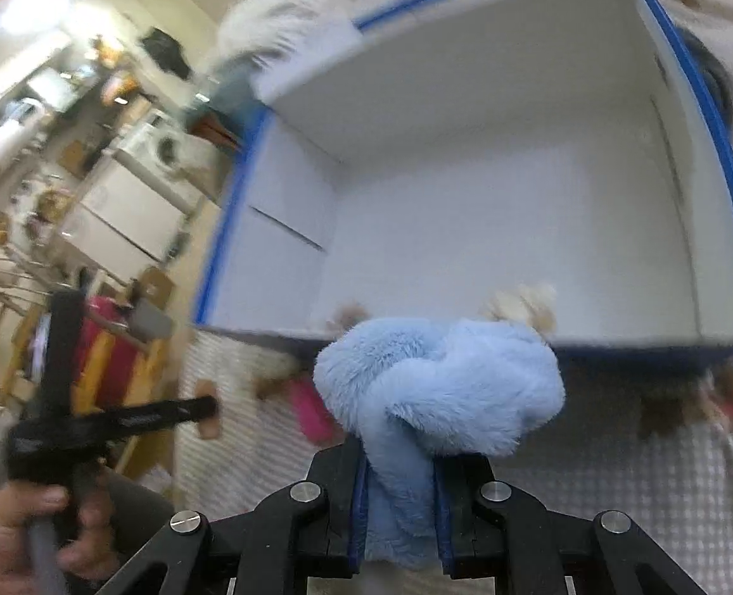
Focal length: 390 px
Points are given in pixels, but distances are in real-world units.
Straight-line distance, the point at [125, 186] to the point at [595, 414]: 117.9 inches.
The picture puts the point at [595, 414] at a depth of 7.4 inches.
Between the point at [125, 186] and the point at [184, 52], the lens is nearest to the point at [125, 186].
The range offset of the point at [136, 72] beyond the point at [629, 318] is 86.6 inches.
